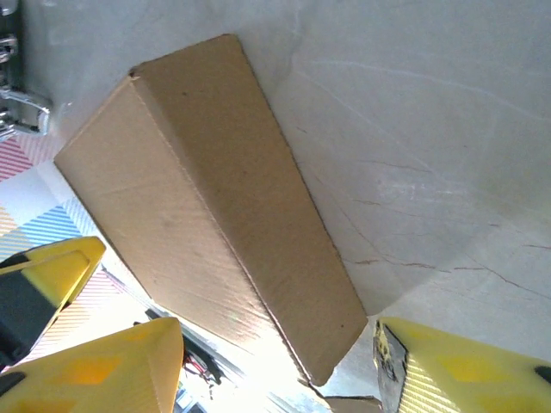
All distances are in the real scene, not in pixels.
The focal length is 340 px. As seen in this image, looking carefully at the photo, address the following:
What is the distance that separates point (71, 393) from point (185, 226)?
8.2cm

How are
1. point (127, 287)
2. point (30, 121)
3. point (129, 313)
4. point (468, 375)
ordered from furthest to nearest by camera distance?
point (129, 313)
point (127, 287)
point (30, 121)
point (468, 375)

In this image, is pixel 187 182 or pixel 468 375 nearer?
pixel 468 375

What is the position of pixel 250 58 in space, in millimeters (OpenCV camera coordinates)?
(-8, -54, 122)

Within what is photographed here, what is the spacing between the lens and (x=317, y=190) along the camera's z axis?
0.449ft

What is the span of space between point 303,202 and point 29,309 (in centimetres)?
21.6

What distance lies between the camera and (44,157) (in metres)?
0.487

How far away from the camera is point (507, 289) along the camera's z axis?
0.104 meters

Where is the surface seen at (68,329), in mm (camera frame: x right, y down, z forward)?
(-447, 269, 737)

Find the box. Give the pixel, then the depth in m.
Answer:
[207, 198], 0.113 m

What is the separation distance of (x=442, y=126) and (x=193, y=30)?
0.331 feet

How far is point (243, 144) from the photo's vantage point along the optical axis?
0.393 feet

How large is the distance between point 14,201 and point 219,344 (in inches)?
20.29

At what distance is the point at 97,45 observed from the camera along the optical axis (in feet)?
0.630

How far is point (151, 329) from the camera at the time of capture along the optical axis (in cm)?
8.2

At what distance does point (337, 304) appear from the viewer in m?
0.151

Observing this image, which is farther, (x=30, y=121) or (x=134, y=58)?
(x=30, y=121)

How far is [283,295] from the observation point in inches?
5.26
